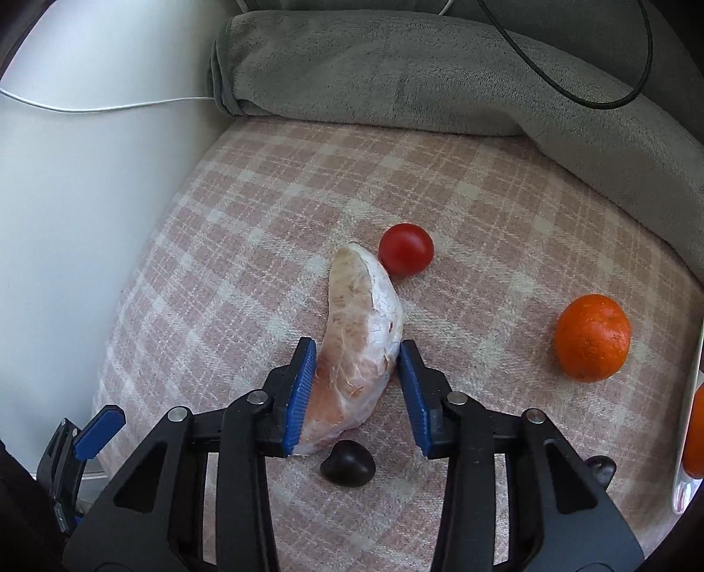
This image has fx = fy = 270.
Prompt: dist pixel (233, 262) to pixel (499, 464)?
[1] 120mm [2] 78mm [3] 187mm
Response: [3] 187mm

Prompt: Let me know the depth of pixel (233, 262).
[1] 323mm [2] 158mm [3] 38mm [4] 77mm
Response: [2] 158mm

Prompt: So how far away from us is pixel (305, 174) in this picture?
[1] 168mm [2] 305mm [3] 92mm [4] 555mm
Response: [1] 168mm

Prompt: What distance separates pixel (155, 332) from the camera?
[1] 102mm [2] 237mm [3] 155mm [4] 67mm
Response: [3] 155mm

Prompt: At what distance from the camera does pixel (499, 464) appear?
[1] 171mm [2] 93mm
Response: [2] 93mm

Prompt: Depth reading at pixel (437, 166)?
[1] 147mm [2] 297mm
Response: [1] 147mm

